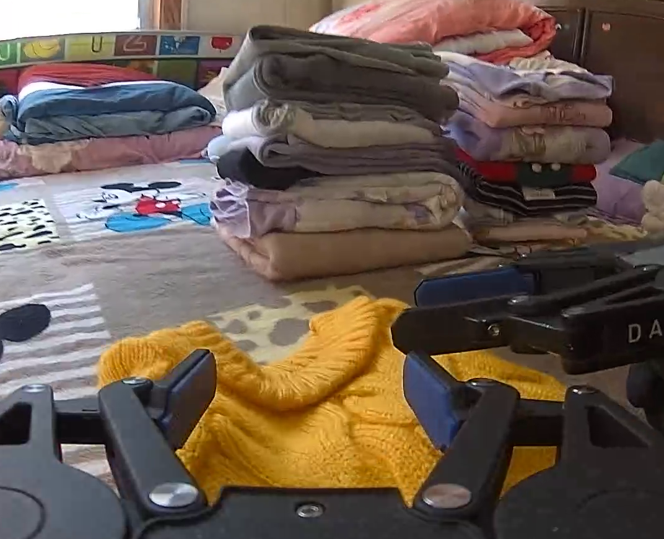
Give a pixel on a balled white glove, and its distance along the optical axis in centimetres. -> Balled white glove not visible.
